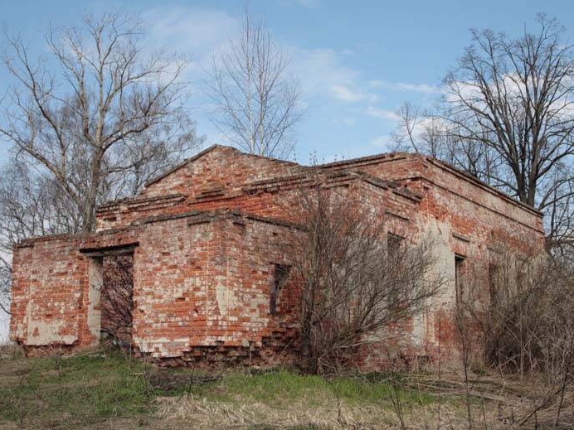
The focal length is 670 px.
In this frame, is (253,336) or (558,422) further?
(253,336)

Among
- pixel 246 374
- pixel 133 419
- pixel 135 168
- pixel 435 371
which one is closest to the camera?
pixel 133 419

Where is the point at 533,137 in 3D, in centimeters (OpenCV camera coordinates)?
(990, -313, 2715)

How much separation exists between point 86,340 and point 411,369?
6543mm

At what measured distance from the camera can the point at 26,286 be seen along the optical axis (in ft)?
47.2

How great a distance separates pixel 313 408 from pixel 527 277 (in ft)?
27.6

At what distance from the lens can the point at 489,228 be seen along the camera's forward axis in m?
18.5

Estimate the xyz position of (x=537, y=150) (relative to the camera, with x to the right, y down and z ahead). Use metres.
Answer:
(9.93, -2.57, 26.87)

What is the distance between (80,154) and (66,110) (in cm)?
198

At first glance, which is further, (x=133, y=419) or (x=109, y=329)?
(x=109, y=329)

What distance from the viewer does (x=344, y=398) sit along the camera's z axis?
31.2 feet

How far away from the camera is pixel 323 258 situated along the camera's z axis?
1126cm

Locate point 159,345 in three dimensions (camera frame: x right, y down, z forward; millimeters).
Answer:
(-2222, 2287, 11747)

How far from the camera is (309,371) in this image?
11324 mm

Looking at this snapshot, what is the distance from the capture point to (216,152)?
55.4 ft

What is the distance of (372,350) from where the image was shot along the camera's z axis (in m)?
12.7

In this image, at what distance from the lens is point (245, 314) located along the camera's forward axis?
11.8 metres

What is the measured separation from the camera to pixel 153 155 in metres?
29.4

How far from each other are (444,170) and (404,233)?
300 cm

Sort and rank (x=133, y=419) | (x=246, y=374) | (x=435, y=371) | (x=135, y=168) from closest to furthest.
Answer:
(x=133, y=419), (x=246, y=374), (x=435, y=371), (x=135, y=168)

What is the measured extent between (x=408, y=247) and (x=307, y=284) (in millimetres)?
2307

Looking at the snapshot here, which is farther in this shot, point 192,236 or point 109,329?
point 109,329

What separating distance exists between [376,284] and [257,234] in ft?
8.05
